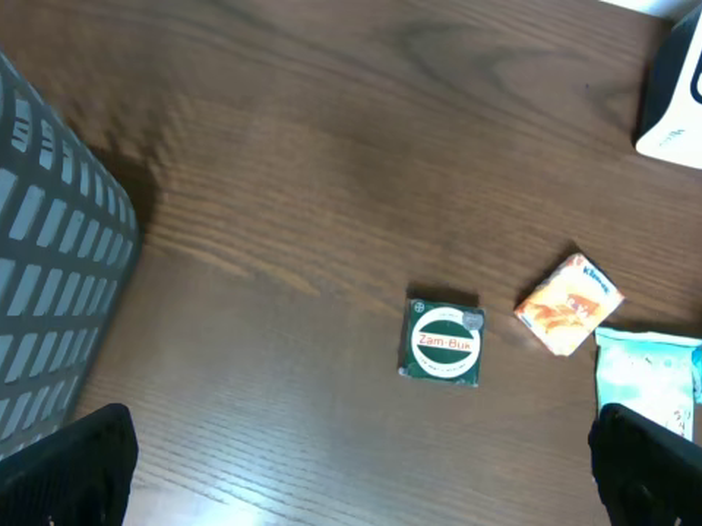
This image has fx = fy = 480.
Q1. At what distance from the camera does pixel 378,366 appear (mm)? A rough figure will do.
A1. 402 millimeters

Q2. What's the length of the vector from pixel 641,143 to pixel 6,79 (mm)? A rough figure will do.
A2. 471 millimeters

Q3. Pixel 658,273 or pixel 101,471: which one is farther away from the camera?
A3. pixel 658,273

